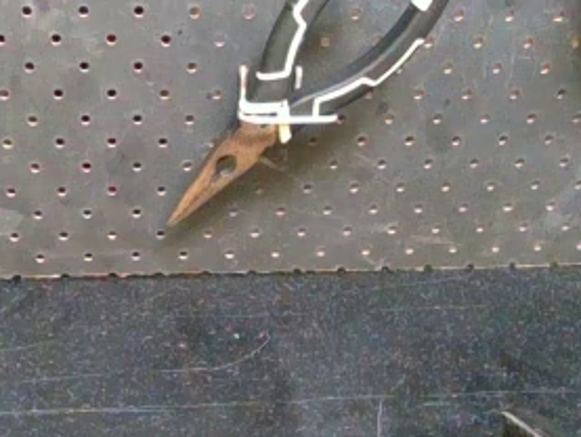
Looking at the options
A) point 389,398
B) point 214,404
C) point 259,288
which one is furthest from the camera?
point 259,288

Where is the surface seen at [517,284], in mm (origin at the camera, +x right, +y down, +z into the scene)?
(123, 37, 416)

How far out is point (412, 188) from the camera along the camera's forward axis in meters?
0.390

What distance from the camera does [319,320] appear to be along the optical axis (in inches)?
14.27

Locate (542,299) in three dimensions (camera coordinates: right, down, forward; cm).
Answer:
(13.3, 4.4, 40.8)

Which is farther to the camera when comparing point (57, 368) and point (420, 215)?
point (420, 215)

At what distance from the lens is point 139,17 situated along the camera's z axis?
308 mm

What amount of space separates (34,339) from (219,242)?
0.370 ft

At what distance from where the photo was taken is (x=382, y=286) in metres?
0.397

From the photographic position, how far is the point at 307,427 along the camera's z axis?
30.0cm

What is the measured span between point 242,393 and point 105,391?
0.061 metres

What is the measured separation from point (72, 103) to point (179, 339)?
0.127m

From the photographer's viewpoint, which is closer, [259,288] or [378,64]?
[378,64]

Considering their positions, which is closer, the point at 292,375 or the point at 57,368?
the point at 57,368

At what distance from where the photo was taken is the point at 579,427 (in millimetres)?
329

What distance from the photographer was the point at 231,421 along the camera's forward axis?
29.5 centimetres

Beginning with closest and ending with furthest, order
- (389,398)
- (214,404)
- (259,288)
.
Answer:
(214,404), (389,398), (259,288)

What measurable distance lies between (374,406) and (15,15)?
0.785ft

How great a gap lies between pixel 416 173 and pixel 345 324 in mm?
91

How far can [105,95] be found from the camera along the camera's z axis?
1.052ft

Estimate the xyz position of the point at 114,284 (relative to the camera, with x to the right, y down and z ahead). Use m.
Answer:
(-0.096, 0.036, 0.361)

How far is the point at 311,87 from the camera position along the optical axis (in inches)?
13.71

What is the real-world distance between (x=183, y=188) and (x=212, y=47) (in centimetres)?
7.5
